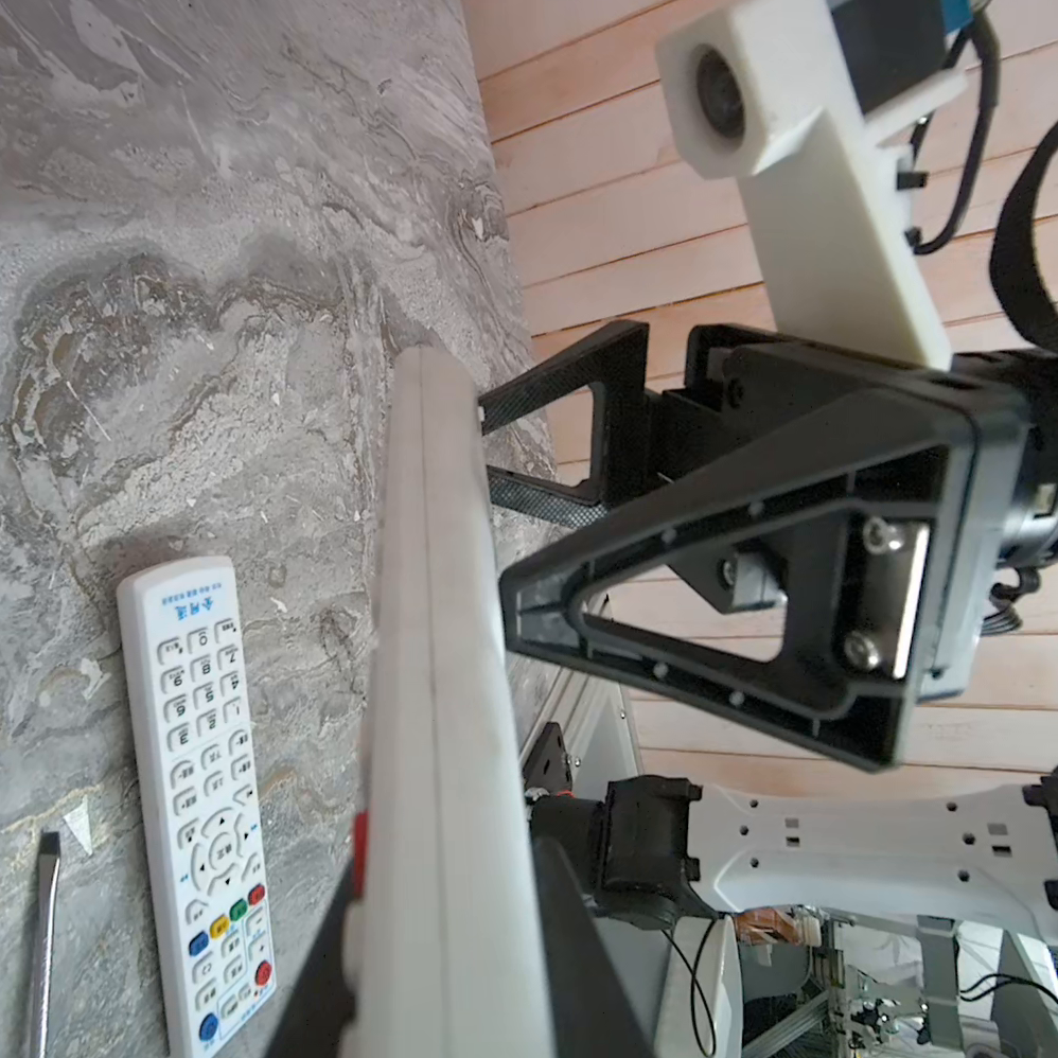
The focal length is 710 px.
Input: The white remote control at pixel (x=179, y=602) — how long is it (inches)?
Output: Roughly 7.2 in at its longest.
